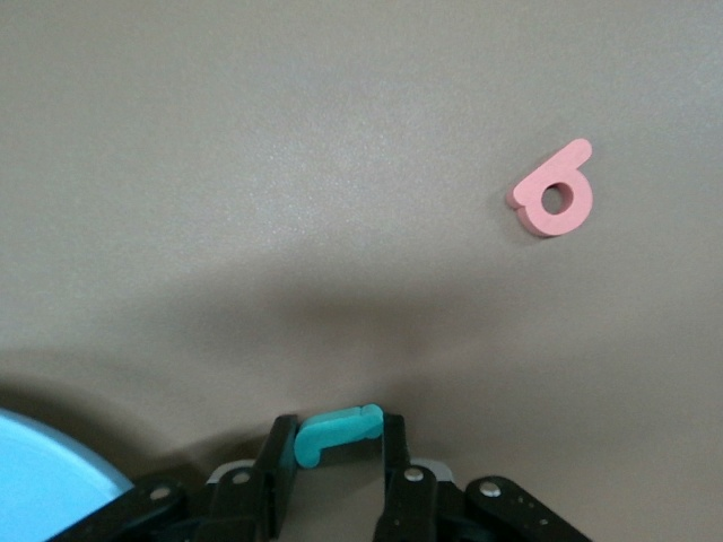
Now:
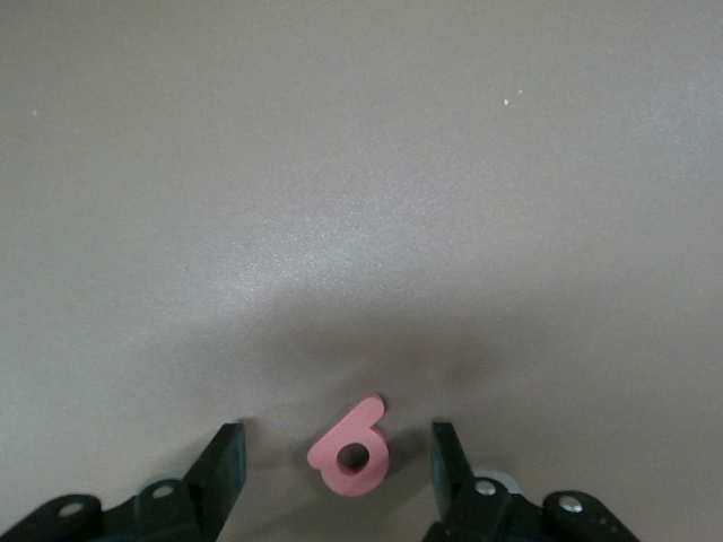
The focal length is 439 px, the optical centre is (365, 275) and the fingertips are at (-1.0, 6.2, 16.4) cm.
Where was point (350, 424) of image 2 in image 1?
[558, 163]
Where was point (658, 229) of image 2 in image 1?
out of view
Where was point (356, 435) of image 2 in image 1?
[562, 174]
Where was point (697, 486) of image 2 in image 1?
out of view
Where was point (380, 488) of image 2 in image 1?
[582, 229]
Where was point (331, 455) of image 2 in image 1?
[537, 193]
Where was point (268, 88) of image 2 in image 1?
out of view
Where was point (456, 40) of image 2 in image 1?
out of view
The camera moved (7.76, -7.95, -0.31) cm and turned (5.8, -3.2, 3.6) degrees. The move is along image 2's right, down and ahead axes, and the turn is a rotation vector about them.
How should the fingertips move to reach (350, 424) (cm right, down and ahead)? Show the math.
In image 1: (558, 163)
Lens distortion: small
Corrected for the turn = (558, 163) rotated by (-5.8, 3.2, -3.6) degrees = (577, 194)
Parallax in y = 194 - 424 = -230 px
Pixels from centre = 194 - 275 = -81 px
Depth = (focal length * move down - pixels from centre * move ahead) / parallax = (439 * (-7.95) - (-81) * (-0.31)) / (-230) = (-3490.05 - 25.11) / (-230) = -3515.16 / (-230) = 15.3 cm
Right of the camera = (x - centre x) * depth / focal length = (350 - 365) * 15.3 / 439 = -0.5 cm
Down from the camera = (y - centre y) * depth / focal length = (424 - 275) * 15.3 / 439 = 5.2 cm
From the fingertips = (right, down, depth) - fingertips = (-0.5, 5.2, 15.3) - (-1.0, 6.2, 16.4) = (0.5, -1.0, -1.1) cm
Between the fingers? maybe
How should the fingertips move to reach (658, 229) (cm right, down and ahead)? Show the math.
In image 1: out of view, so can't triangulate
Estimated depth ≈ 16.2 cm
Right of the camera = (x - centre x) * depth / focal length = (658 - 365) * 16.2 / 439 = 10.8 cm
Down from the camera = (y - centre y) * depth / focal length = (229 - 275) * 16.2 / 439 = -1.7 cm
From the fingertips = (right, down, depth) - fingertips = (10.8, -1.7, 16.2) - (-1.0, 6.2, 16.4) = (11.8, -7.9, -0.2) cm
Between the fingers? no
